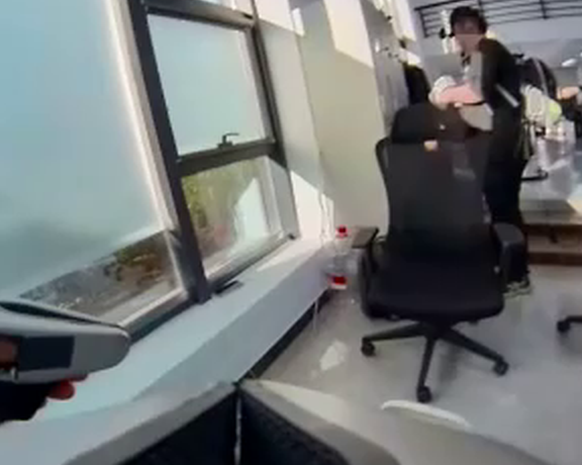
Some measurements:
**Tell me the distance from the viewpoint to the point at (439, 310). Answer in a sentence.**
The camera is 1.02 m from the point at (439, 310).

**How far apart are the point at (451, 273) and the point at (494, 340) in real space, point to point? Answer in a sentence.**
My estimate is 0.52 m.

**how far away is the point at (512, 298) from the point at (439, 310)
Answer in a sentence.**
It's about 0.99 m.

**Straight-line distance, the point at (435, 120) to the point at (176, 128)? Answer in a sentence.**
They're about 1.18 m apart.

